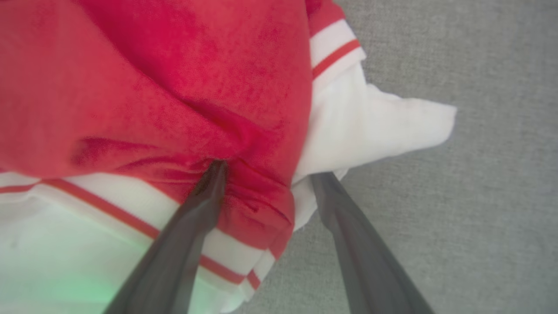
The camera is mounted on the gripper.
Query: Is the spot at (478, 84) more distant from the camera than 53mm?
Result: Yes.
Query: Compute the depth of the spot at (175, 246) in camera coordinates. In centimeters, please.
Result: I'd say 6.3cm.
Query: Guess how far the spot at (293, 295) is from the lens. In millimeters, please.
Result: Around 119mm.
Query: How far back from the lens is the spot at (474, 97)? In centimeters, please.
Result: 9.6cm, roughly.
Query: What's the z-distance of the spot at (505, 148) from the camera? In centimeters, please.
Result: Its depth is about 9.7cm.
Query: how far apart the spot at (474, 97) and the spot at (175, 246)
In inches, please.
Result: Around 5.4in, point to point.
